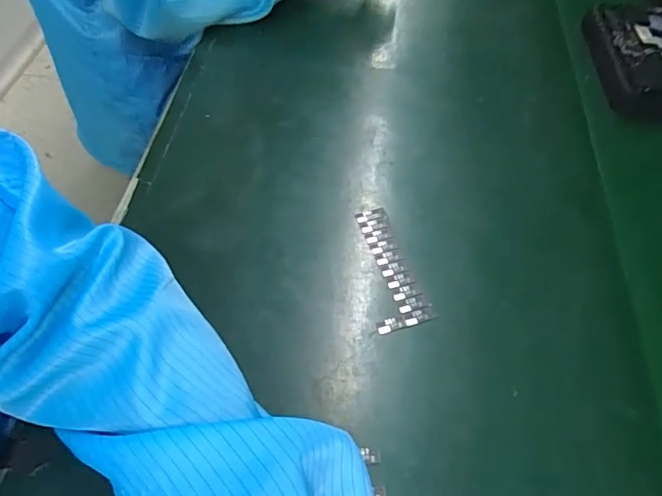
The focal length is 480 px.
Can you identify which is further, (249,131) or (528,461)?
(249,131)

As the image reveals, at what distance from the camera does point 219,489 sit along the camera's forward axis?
0.197 meters

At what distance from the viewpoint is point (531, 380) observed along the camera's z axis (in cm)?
32.3

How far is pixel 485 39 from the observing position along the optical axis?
52.3 centimetres

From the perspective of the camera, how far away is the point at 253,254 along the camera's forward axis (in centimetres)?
36.4

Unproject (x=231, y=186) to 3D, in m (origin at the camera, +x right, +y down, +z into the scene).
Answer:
(-0.086, -0.053, 0.402)

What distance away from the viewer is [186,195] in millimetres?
393

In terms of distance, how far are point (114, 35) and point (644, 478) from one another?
0.719 metres

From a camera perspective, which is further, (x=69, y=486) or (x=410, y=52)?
(x=410, y=52)

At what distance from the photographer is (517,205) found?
40.5 cm

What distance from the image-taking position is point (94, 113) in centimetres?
78.7

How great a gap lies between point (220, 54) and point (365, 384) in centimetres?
37.3

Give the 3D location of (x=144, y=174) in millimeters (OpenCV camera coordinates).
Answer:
(-161, -64, 400)

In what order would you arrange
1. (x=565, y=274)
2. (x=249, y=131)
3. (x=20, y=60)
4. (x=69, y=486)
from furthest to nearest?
(x=20, y=60) > (x=249, y=131) > (x=565, y=274) > (x=69, y=486)

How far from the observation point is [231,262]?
359 mm

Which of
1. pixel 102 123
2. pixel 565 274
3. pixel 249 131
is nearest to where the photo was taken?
pixel 565 274

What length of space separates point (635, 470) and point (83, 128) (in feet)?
3.016

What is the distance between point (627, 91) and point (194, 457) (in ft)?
1.623

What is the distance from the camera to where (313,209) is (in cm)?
39.2

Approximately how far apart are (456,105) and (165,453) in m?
0.398

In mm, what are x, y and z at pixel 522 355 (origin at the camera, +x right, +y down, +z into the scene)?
(123, 69, 329)

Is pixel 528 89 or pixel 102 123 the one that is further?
pixel 102 123

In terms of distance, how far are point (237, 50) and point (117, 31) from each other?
0.233 metres
